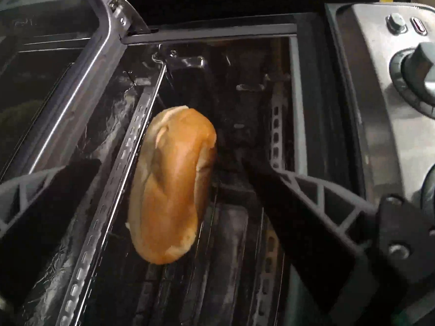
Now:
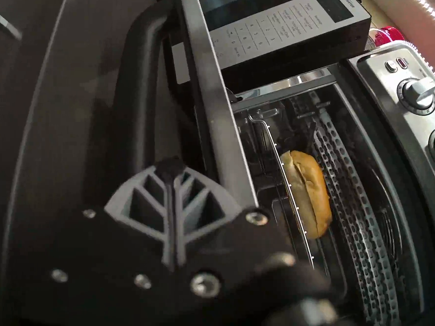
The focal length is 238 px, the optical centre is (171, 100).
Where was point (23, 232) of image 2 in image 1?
on the gripper
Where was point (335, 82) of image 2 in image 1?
[294, 36]
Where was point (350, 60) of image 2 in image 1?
[328, 6]
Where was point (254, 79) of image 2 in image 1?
[191, 16]
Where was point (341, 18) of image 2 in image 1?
out of view
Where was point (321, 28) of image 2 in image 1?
out of view
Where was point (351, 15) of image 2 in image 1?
out of view
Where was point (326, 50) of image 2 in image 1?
out of view
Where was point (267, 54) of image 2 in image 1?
out of view
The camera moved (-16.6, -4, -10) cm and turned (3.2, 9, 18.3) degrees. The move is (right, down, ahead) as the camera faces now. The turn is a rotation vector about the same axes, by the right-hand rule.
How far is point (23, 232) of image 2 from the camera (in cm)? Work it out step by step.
In image 1: it moves with the camera, so can't triangulate
Estimated depth ≈ 8.8 cm
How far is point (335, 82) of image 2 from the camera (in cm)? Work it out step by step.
In image 1: (294, 36)
Lens distortion: too large to triangulate
Estimated depth ≈ 29.1 cm
